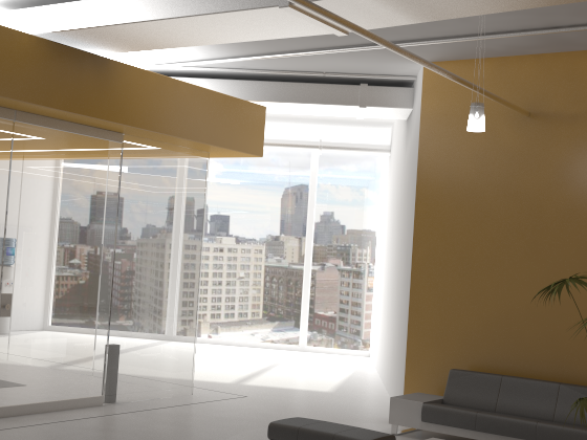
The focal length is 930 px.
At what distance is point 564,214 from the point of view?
10.9m

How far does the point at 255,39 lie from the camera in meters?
9.12

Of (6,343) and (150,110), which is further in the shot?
(150,110)

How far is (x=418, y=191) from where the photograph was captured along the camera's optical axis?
467 inches

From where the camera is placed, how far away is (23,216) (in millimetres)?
9835

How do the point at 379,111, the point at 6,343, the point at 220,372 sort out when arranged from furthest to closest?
the point at 220,372 → the point at 379,111 → the point at 6,343

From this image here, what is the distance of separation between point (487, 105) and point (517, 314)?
2.52 metres

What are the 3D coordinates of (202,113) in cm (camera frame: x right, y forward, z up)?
(-114, 1164, 134)

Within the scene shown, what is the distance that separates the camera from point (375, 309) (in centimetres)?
1877

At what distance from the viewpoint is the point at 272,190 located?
20.0 metres

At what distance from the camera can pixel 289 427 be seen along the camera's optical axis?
833 centimetres

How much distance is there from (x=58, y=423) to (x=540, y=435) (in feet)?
16.3

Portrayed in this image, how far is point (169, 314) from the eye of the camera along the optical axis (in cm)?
1198

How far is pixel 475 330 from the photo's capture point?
11.3 m

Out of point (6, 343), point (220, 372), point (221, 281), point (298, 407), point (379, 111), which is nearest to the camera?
point (6, 343)

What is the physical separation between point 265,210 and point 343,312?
108 inches

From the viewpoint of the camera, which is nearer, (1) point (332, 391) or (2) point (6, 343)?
(2) point (6, 343)

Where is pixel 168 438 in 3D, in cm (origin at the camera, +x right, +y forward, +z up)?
(-127, 935, -221)

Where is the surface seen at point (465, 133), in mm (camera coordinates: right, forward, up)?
(2087, 11587, 1054)

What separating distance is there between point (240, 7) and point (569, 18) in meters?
3.58

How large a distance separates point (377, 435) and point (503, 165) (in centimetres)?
437

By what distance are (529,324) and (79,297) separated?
5.20 m

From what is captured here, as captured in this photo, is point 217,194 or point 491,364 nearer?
point 491,364
